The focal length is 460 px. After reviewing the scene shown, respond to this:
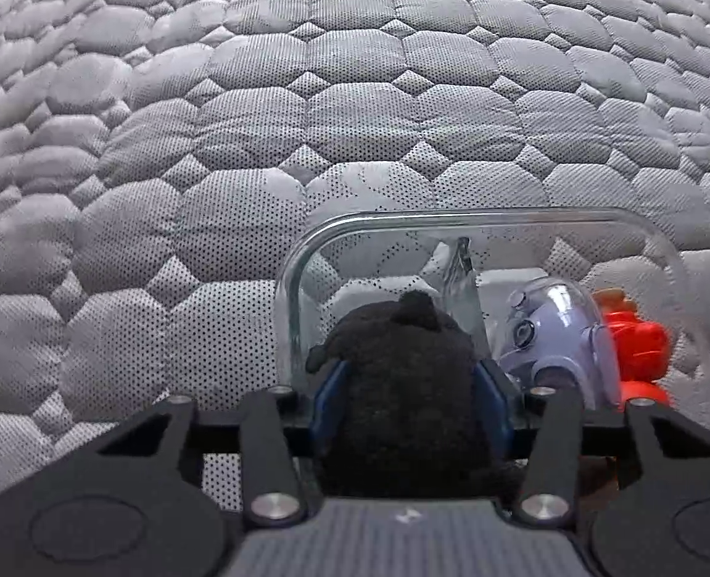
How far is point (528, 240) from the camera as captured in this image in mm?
248

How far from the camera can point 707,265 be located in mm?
245

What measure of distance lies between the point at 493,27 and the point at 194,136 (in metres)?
0.26

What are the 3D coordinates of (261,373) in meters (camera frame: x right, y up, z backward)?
(-0.045, -0.040, -0.213)

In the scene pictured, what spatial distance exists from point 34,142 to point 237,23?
0.18 m

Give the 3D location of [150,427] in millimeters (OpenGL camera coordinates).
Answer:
(-43, -29, -85)

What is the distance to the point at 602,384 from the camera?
0.512 ft

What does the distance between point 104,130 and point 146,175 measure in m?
0.07

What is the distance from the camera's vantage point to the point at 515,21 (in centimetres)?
34.0

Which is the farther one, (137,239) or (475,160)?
(475,160)

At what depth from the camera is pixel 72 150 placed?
10.40 inches

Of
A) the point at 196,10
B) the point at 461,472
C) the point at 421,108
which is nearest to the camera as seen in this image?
the point at 461,472

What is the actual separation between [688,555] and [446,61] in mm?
338

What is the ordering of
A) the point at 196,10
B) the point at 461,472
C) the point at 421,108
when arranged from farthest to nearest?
the point at 196,10 → the point at 421,108 → the point at 461,472

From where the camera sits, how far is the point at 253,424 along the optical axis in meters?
0.09

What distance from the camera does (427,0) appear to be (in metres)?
0.34

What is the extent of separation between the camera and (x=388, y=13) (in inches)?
13.10

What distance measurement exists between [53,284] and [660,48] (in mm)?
559

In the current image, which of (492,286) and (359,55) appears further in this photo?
(359,55)

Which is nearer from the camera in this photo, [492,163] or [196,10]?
[492,163]

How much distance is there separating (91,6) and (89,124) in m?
0.18

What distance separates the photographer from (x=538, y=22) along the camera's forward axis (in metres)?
0.34

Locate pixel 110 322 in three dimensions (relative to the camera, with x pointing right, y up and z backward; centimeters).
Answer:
(-13.0, -1.9, -21.8)
